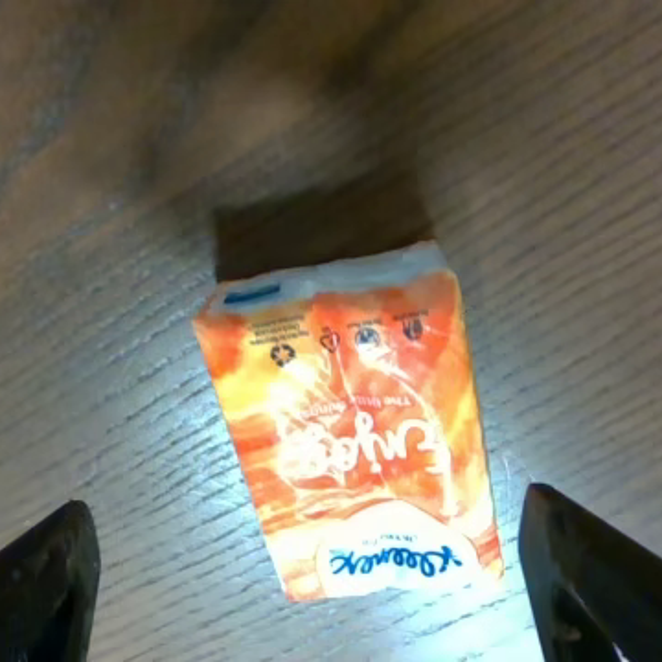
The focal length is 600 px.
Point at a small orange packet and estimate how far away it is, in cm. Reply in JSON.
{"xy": [330, 339], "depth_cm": 10.9}
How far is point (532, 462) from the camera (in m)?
0.152
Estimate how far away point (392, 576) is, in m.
0.127
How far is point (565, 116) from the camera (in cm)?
12.1
